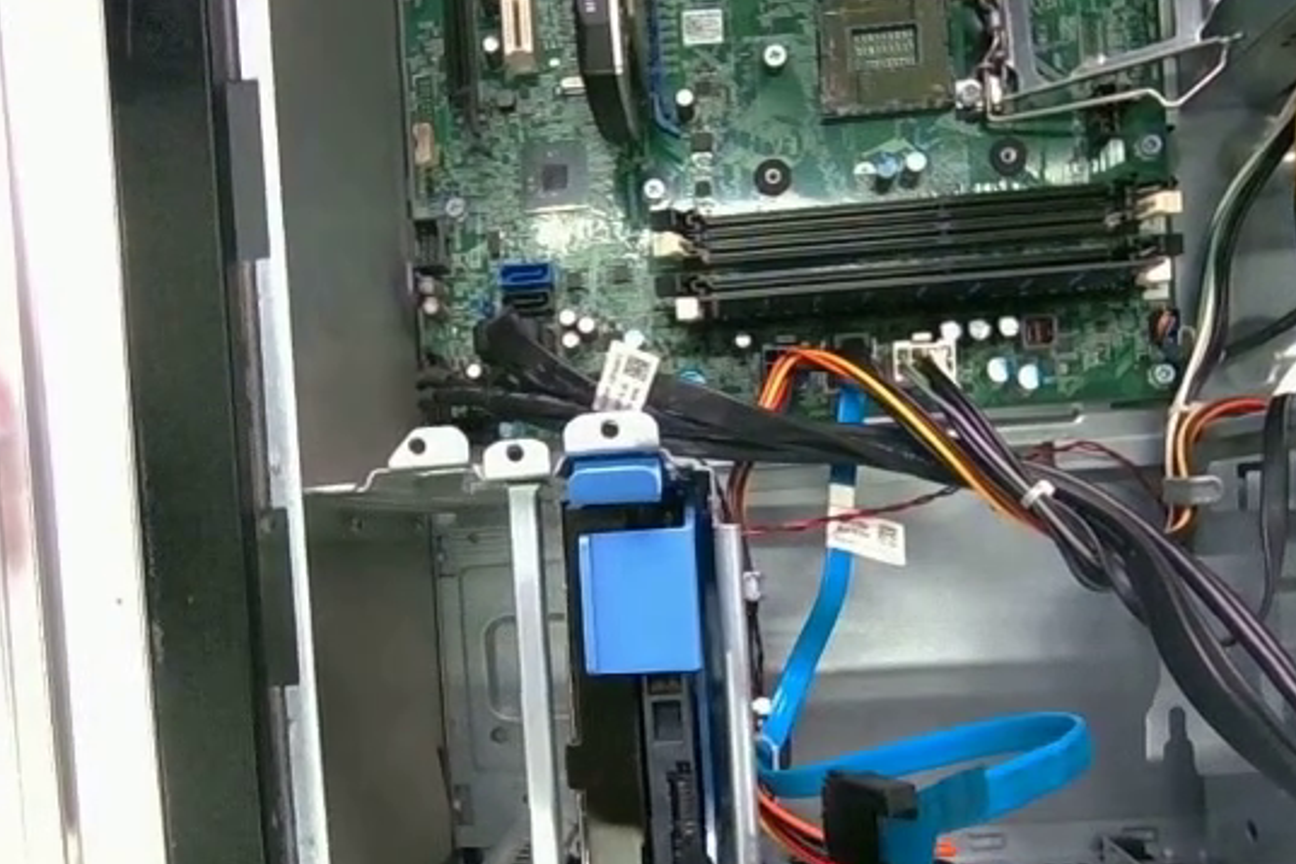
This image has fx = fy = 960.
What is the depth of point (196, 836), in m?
0.167
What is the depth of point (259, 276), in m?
0.170
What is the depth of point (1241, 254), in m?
0.307
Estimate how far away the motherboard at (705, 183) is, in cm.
30.5
